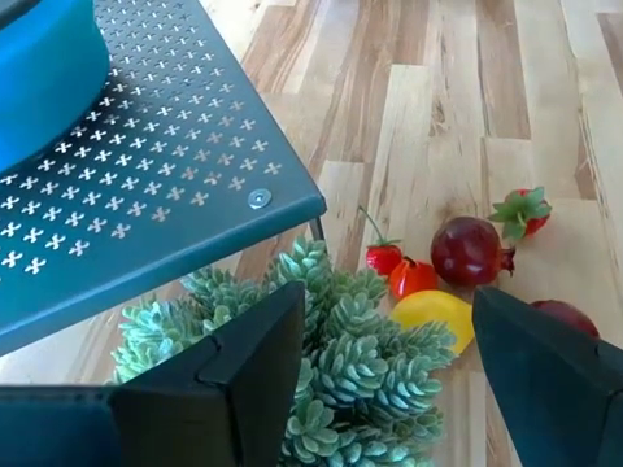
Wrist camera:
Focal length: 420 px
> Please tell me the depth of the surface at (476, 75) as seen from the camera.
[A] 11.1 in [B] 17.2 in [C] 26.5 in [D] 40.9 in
[B] 17.2 in
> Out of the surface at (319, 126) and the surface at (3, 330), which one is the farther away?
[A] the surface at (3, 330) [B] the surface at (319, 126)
[B] the surface at (319, 126)
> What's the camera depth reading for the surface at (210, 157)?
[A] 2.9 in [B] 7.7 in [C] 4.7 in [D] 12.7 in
[B] 7.7 in
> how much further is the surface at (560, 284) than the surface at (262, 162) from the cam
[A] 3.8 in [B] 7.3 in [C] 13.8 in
[A] 3.8 in
